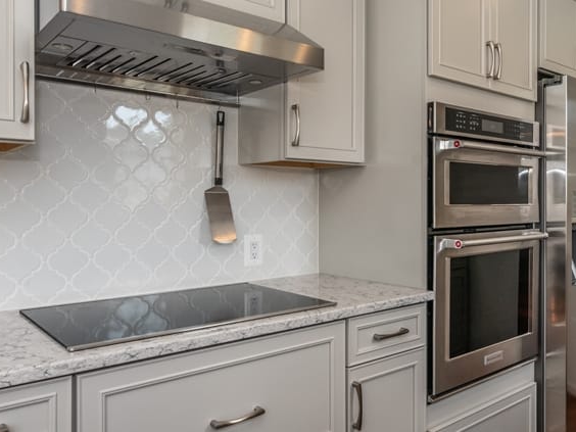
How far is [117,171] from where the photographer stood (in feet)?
5.87

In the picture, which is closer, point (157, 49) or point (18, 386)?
point (18, 386)

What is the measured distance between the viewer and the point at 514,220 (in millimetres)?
2085

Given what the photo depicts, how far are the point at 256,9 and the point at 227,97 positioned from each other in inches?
16.7

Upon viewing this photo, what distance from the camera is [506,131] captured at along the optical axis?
2.04 metres

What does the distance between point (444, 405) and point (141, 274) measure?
45.5 inches

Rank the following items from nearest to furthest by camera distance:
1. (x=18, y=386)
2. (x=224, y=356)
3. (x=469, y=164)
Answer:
(x=18, y=386)
(x=224, y=356)
(x=469, y=164)

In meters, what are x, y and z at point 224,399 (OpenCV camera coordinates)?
(-0.15, 0.45, 1.34)

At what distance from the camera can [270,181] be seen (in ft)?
7.04

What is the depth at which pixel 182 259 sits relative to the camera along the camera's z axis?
6.31 feet

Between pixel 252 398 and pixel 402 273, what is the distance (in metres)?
0.77

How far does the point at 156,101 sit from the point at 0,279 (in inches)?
28.5

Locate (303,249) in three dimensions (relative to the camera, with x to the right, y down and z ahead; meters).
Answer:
(0.07, 0.14, 2.25)

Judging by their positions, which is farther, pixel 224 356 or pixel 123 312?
pixel 123 312

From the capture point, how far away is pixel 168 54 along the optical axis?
4.93ft

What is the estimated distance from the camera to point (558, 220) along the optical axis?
2211 mm

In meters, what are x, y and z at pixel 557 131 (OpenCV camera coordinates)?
(1.15, -0.36, 2.21)

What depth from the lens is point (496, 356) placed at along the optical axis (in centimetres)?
200

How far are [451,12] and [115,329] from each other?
153 centimetres

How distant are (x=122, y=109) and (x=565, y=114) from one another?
1763mm

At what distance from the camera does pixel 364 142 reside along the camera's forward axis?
201 cm

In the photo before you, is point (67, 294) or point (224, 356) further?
point (67, 294)

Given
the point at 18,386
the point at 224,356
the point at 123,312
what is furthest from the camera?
the point at 123,312
